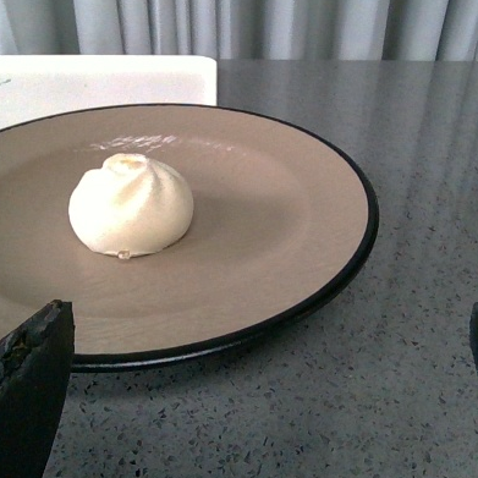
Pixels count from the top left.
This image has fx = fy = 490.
[request] If this image were spun half a turn, would the gripper appear left of the white pleated bun?
[reply] yes
[request] If this photo were printed on thin paper and viewed from the front, which side would the white pleated bun be on, right or left?
[reply] left
